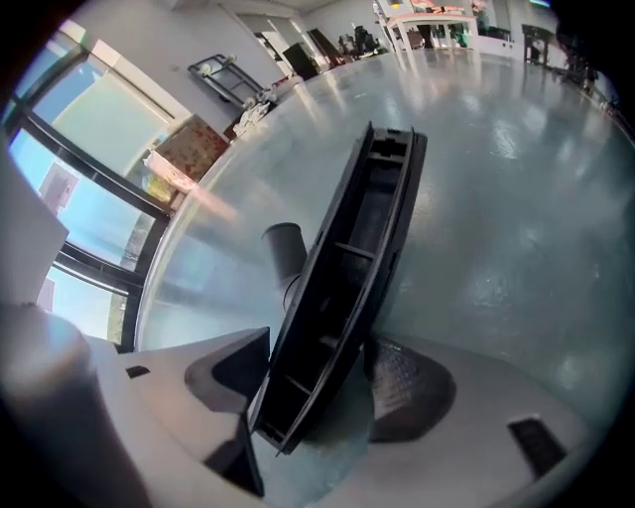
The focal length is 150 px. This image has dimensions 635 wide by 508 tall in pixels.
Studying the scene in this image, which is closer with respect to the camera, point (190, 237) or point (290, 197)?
point (290, 197)

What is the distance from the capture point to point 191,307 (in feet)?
0.853

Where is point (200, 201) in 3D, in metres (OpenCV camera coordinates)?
(-0.566, -0.265, 0.599)

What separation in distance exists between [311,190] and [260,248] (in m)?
0.111

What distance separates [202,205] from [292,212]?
0.582 metres

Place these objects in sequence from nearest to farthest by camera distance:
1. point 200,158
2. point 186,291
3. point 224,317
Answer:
1. point 224,317
2. point 186,291
3. point 200,158

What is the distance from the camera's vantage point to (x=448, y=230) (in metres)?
0.099

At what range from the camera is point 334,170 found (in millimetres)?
201

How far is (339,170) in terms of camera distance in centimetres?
19.5

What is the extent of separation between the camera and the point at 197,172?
41.02 inches

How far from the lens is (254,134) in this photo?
2.251 ft

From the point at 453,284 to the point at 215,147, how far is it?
189.1cm

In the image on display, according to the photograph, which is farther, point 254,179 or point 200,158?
point 200,158

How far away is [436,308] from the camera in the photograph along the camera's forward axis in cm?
8.6

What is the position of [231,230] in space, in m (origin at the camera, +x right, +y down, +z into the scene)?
(-0.175, -0.052, 0.280)

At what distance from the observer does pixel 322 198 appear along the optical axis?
188mm

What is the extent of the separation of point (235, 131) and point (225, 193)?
128.1 centimetres

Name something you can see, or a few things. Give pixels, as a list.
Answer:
- nozzle (346, 279)
